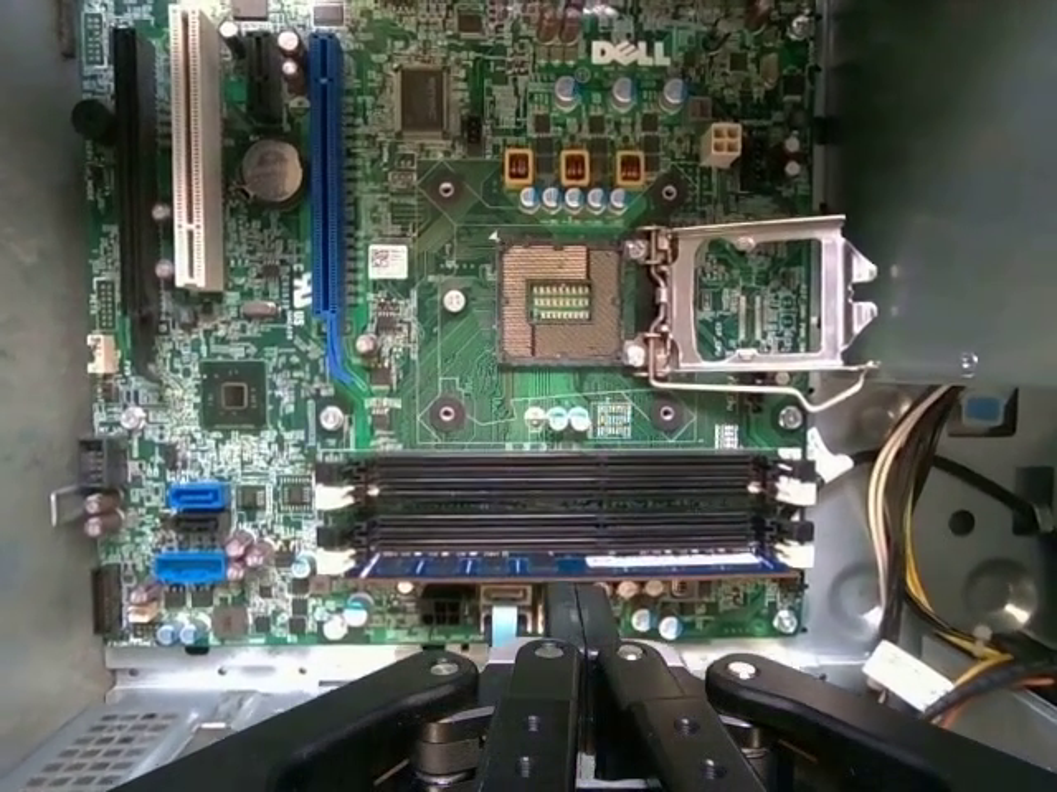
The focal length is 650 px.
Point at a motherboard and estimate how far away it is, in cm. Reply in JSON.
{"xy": [463, 380], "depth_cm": 22.1}
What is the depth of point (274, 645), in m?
0.23
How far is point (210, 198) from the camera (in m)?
0.21
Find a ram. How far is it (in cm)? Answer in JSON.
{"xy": [568, 565], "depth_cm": 20.4}
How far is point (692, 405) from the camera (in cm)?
22.4
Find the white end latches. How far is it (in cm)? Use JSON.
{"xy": [795, 489], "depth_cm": 21.0}
